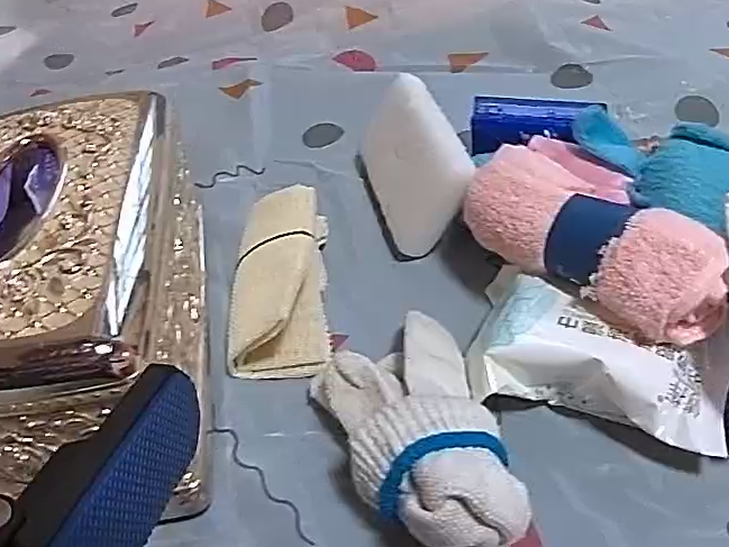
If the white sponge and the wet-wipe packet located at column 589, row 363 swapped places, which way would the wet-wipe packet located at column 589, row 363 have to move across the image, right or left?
Left.

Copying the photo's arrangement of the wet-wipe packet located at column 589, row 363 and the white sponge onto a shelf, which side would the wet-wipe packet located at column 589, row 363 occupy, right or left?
Right.

